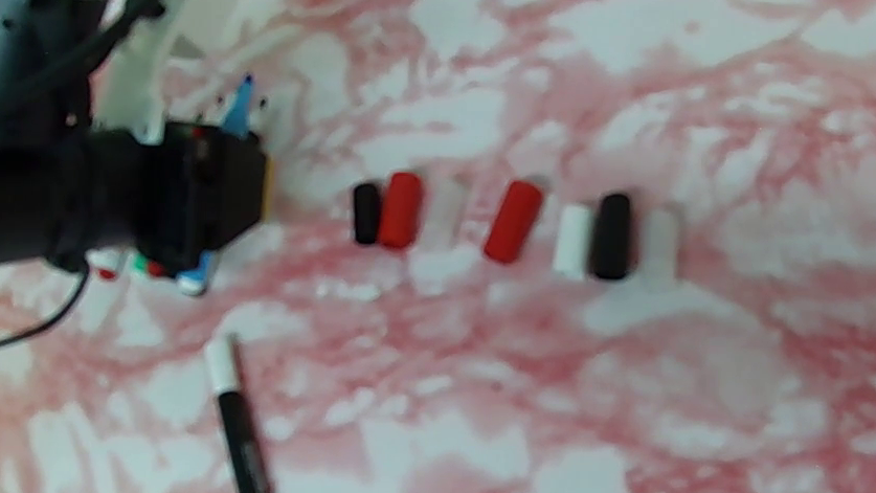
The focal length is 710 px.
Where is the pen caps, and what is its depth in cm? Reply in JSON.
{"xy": [510, 222], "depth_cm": 32.1}
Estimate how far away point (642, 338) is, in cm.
29.5
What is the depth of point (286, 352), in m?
0.36
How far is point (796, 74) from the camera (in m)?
0.31
